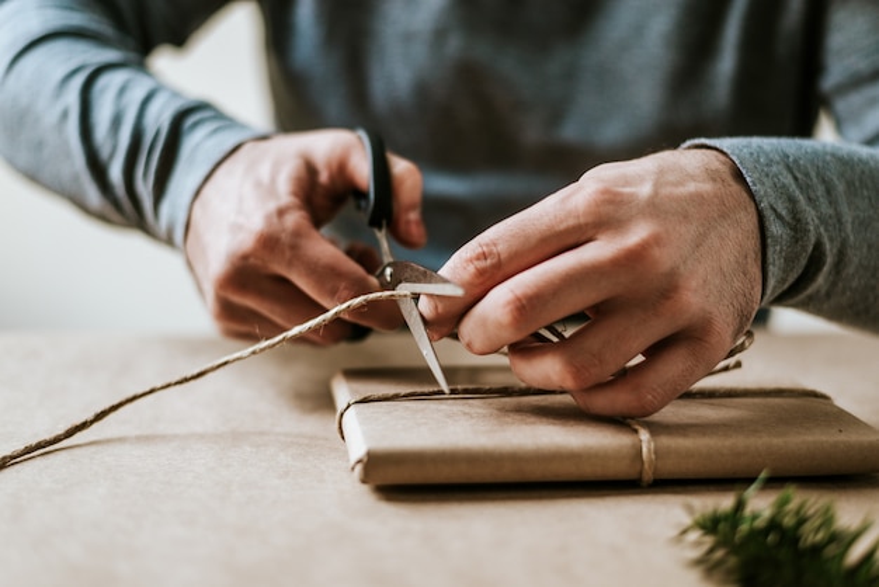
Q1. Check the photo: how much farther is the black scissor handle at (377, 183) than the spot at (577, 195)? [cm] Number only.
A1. 11.5

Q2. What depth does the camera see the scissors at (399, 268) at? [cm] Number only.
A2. 57.2

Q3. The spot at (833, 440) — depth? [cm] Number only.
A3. 51.1

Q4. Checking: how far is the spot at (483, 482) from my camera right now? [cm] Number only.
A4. 49.2

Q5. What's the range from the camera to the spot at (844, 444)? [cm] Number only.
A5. 51.1

